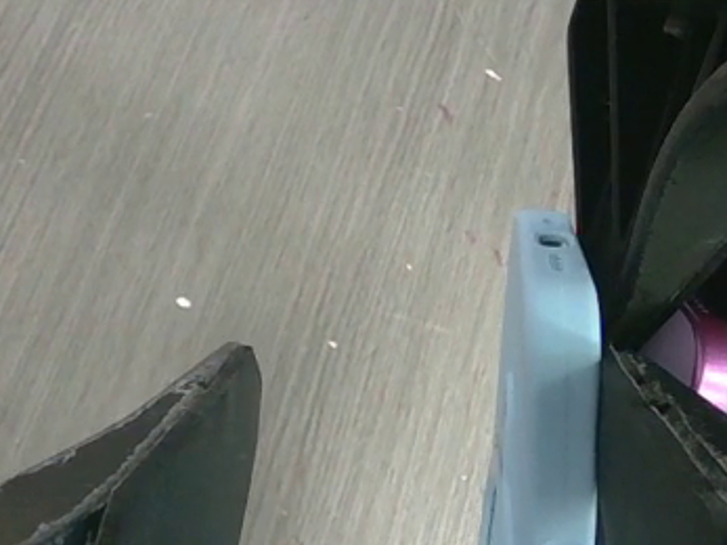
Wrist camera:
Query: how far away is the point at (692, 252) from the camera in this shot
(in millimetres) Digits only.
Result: 135
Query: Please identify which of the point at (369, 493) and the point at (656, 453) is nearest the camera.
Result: point at (656, 453)
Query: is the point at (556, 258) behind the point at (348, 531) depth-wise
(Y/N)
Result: N
